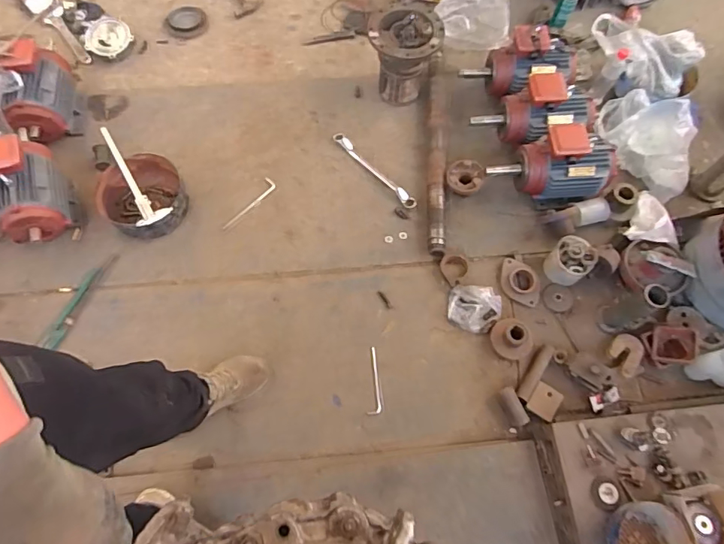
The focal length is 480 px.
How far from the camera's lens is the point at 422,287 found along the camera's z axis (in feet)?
4.651

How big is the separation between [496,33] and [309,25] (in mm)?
704

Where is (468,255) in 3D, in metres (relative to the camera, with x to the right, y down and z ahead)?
(0.336, -0.053, 1.524)

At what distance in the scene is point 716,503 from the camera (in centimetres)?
111.8

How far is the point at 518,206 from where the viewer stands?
153.7 centimetres

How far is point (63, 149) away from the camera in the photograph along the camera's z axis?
1.570m

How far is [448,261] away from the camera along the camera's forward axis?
1.445 meters

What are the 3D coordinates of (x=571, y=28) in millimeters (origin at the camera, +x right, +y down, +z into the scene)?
(829, -966, 1909)

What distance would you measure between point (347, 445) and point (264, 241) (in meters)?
0.640

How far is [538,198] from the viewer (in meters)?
1.503

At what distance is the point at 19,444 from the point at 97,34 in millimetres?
1798

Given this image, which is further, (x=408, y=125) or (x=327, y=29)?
(x=327, y=29)

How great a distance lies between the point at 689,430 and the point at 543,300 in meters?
0.475

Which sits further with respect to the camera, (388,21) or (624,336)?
(388,21)

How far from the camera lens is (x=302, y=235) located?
1483 mm

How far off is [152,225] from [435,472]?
3.377ft

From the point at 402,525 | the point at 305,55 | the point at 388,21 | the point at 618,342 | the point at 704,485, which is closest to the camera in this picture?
the point at 402,525

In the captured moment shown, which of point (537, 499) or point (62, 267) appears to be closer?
point (537, 499)

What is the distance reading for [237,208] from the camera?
59.23 inches

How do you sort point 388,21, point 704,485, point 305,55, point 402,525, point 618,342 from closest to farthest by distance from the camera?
point 402,525, point 704,485, point 618,342, point 388,21, point 305,55

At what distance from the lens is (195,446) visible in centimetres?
126.1

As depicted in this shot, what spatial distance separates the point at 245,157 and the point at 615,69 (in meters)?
1.261

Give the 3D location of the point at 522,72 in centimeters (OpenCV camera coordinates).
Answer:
(52.3, -65.0, 157.1)
